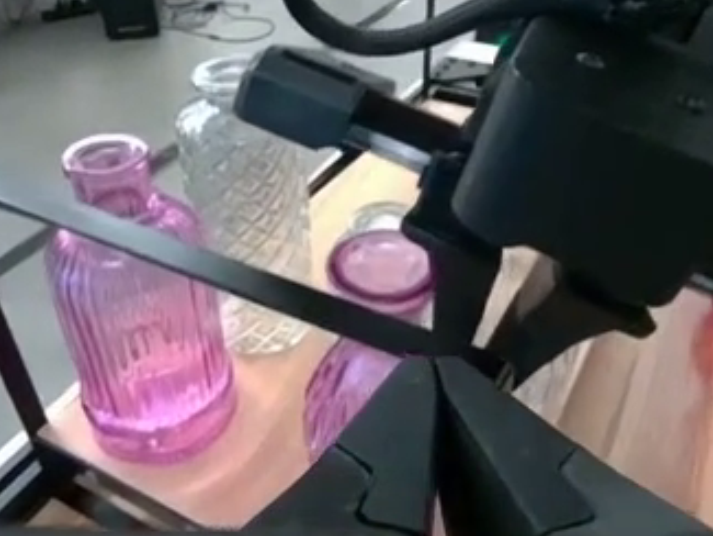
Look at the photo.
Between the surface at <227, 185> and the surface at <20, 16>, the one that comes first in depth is the surface at <227, 185>.
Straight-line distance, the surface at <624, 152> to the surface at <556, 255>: 2.4 cm.
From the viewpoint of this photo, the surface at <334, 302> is 16.5 cm away.
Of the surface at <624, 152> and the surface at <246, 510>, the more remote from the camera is the surface at <246, 510>.
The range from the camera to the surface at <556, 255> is 13.2 cm.
